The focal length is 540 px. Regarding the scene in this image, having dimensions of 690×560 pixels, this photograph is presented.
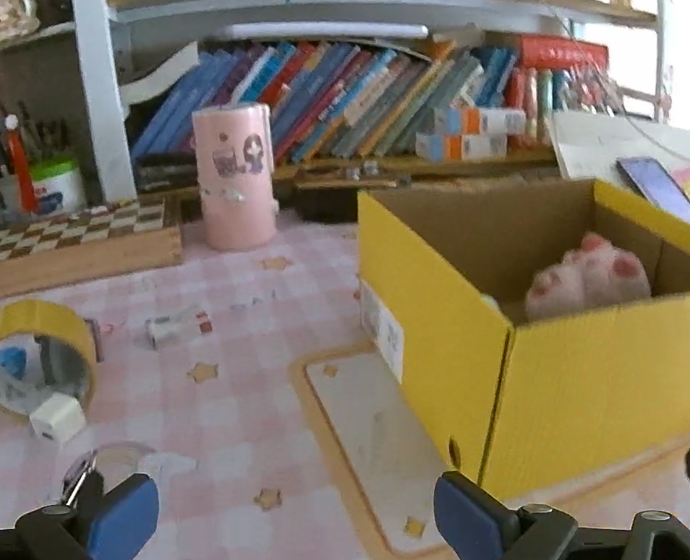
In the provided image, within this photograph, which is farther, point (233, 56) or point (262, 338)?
point (233, 56)

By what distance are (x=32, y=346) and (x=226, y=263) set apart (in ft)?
0.753

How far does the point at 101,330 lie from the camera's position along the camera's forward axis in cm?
46.5

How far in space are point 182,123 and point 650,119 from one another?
83.4 cm

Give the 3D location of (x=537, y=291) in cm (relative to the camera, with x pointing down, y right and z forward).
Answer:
(0.6, 15.5, 41.7)

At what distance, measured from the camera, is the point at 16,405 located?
0.340 metres

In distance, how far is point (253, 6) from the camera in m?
0.793

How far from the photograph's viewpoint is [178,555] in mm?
249

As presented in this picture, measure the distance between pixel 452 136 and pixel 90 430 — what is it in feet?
2.237

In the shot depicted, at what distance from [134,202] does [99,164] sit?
0.074 m

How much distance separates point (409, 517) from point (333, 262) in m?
0.342

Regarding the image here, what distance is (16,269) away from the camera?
20.95 inches

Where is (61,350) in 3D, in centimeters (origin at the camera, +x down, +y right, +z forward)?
(4.9, -21.5, 36.8)

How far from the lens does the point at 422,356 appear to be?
0.332 m

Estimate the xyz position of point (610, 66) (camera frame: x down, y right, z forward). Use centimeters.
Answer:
(-43.8, 53.2, 93.1)

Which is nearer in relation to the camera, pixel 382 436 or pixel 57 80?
pixel 382 436

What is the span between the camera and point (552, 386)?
247 mm

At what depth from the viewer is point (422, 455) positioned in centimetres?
31.9

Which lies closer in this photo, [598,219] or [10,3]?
[598,219]

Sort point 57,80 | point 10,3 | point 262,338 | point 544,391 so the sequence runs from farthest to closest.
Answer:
point 57,80 > point 10,3 > point 262,338 > point 544,391

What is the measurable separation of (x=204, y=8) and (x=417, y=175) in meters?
0.409

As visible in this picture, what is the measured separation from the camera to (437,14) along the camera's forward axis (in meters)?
0.877

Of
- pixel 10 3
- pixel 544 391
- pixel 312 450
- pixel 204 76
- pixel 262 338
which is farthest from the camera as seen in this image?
pixel 204 76
